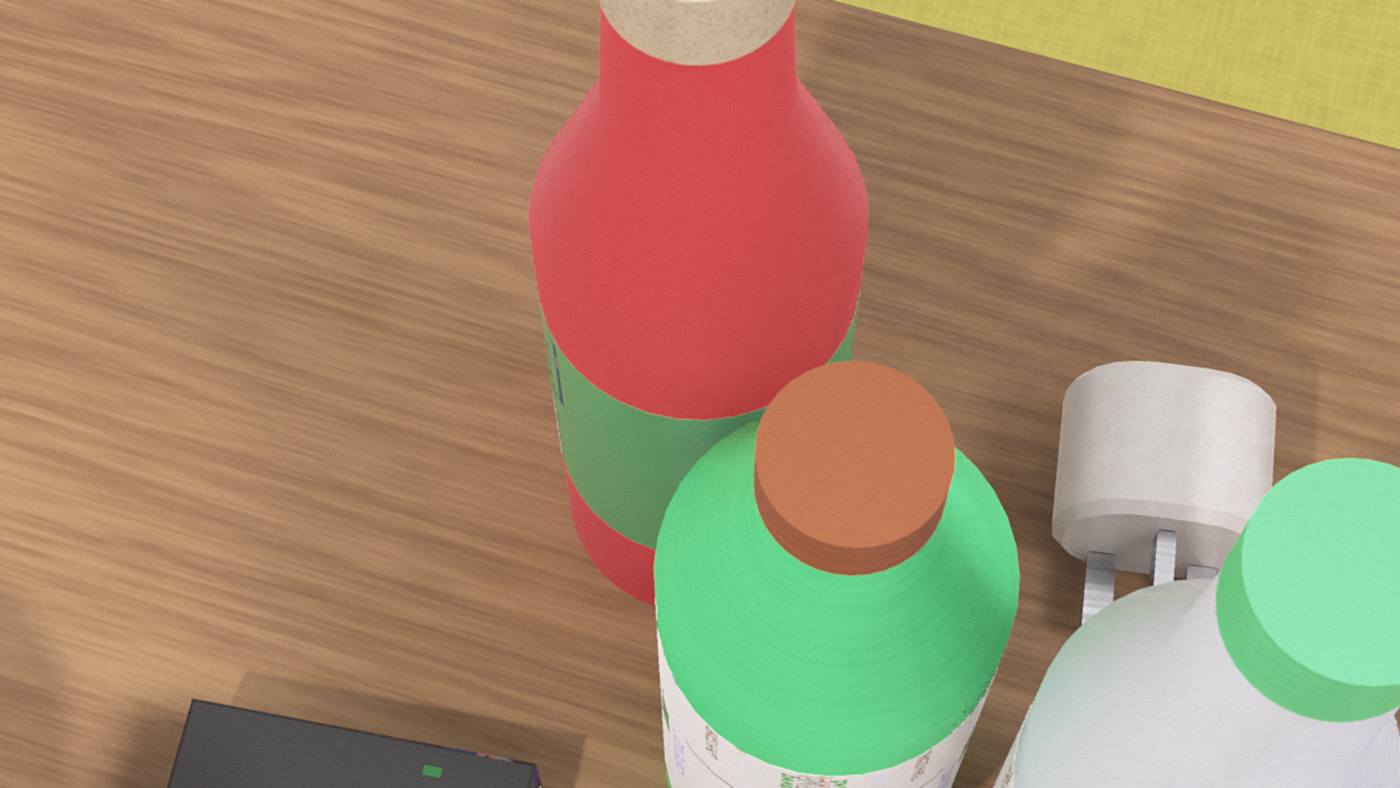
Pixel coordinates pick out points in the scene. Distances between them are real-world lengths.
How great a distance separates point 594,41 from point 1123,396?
16.7 cm

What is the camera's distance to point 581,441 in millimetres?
474

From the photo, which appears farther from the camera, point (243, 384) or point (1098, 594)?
point (243, 384)

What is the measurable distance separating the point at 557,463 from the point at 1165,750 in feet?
0.755

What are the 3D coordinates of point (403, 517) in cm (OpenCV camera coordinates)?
(-6.8, 2.8, 55.1)

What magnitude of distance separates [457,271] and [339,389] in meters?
0.040

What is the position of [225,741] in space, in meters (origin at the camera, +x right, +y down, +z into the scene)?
(-0.098, 0.072, 0.502)

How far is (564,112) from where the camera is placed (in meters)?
0.592

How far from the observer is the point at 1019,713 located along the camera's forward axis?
1.748 ft

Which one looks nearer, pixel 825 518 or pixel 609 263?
pixel 825 518

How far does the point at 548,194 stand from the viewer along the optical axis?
415mm

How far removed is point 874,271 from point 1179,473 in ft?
0.324

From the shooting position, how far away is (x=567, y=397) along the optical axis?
461mm

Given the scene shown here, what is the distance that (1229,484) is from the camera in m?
0.511

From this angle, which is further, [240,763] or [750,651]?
[240,763]

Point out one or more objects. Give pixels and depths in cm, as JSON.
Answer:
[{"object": "bottle", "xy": [831, 593], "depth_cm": 37.7}]

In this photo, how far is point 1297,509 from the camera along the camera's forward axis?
1.002 ft

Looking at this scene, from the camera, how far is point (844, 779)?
41.9 cm
